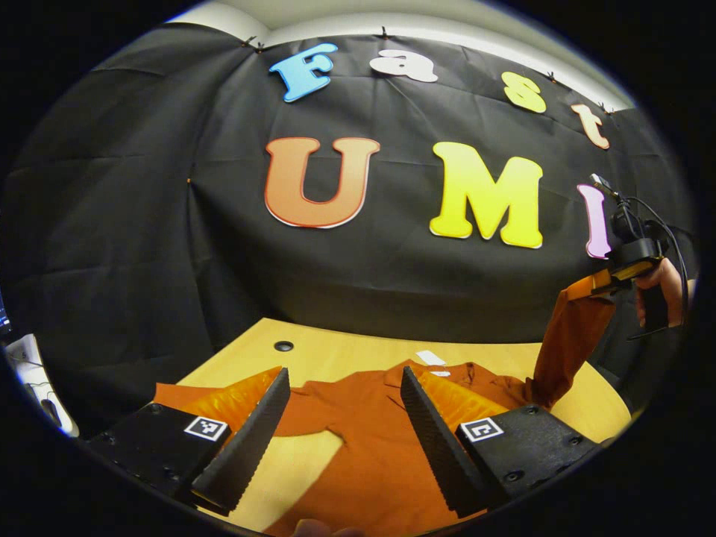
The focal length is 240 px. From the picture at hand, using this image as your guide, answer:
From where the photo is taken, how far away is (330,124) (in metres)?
0.546

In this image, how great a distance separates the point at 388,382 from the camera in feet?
1.385

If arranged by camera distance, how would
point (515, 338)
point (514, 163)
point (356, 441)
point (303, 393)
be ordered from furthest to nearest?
point (515, 338) → point (514, 163) → point (303, 393) → point (356, 441)

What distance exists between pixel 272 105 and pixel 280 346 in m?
0.819

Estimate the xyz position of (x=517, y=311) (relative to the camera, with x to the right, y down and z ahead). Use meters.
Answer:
(0.481, 0.143, 0.595)

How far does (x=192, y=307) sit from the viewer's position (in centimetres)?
62.0

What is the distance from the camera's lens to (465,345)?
24.81 inches

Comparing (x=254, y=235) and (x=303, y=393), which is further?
(x=254, y=235)

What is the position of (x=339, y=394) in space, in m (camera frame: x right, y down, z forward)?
(-0.033, 0.266, 0.388)

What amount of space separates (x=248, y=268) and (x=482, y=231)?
65.4 cm

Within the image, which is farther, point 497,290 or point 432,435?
point 497,290

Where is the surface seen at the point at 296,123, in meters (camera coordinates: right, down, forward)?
(-0.172, -0.474, 0.551)

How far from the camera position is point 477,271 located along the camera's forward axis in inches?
22.37

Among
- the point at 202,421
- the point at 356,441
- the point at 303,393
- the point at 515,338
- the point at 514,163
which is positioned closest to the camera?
the point at 202,421

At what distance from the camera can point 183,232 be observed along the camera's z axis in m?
0.575

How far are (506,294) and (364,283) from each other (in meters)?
0.407

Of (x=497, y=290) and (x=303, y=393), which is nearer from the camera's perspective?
(x=303, y=393)

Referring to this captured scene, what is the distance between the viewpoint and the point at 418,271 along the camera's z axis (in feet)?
1.927

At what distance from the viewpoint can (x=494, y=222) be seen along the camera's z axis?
0.546 metres

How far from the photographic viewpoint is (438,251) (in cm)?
57.2

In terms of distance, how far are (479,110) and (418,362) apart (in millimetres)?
840

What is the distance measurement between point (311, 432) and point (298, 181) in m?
0.622

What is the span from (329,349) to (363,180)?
50.5 cm
